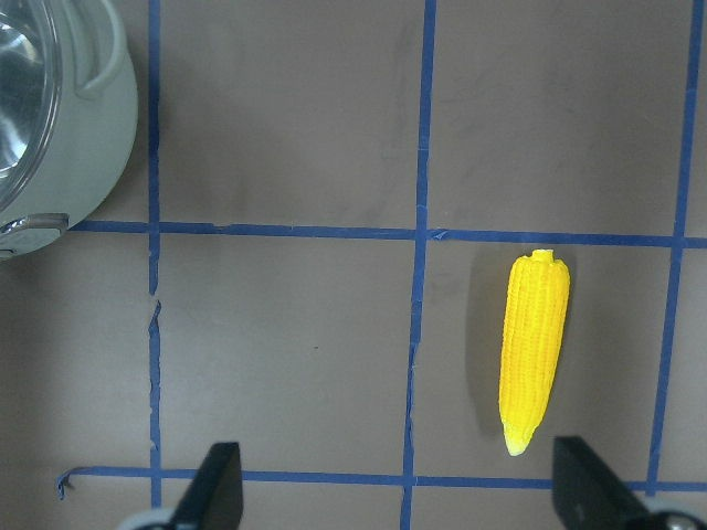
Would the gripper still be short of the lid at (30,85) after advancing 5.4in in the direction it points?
yes

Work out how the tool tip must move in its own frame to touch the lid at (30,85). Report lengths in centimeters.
28.2cm to the left, then 17.8cm up, then 27.5cm forward

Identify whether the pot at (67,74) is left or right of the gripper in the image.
left

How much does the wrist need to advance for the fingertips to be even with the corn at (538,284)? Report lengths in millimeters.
276mm

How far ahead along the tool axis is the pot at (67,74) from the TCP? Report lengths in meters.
0.184m

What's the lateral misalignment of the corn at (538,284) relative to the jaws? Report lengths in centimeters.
13.9cm to the right

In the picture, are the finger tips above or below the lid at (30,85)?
below

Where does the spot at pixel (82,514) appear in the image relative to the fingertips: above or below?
below

